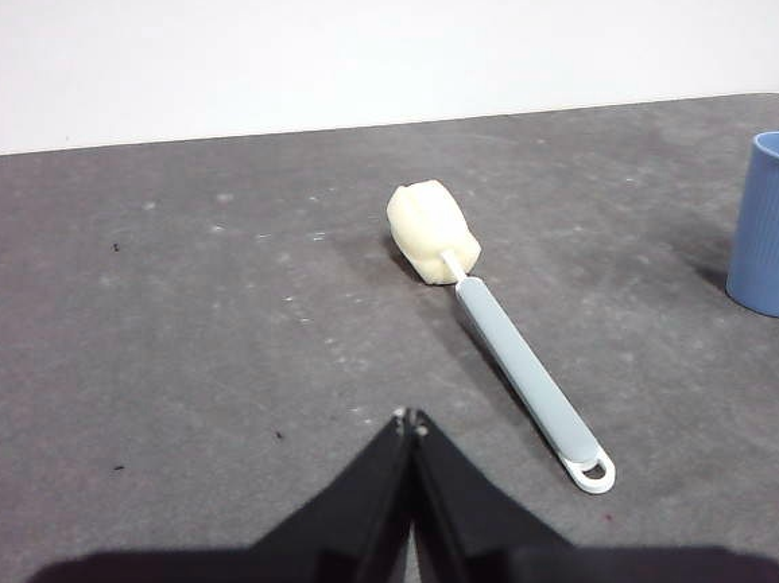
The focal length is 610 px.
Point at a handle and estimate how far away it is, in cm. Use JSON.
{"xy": [569, 435], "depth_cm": 29.3}
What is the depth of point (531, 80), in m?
0.855
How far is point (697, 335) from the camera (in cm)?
39.6
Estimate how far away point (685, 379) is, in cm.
35.5
